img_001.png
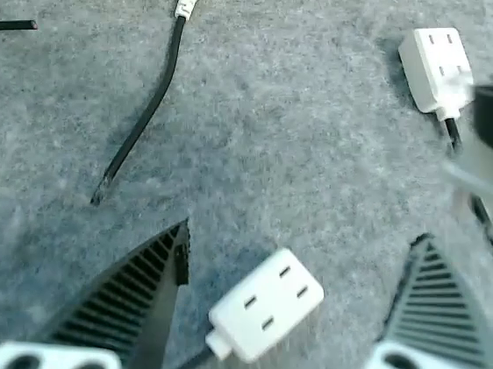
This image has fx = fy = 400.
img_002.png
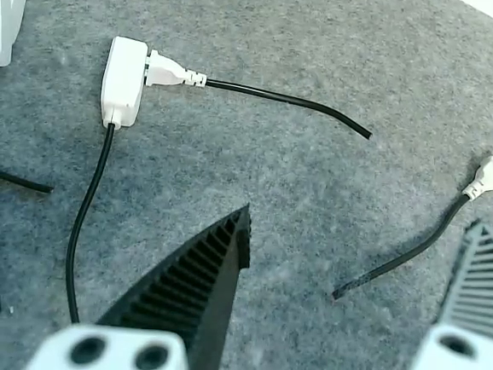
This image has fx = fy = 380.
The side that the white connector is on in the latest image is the left.
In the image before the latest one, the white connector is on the right.
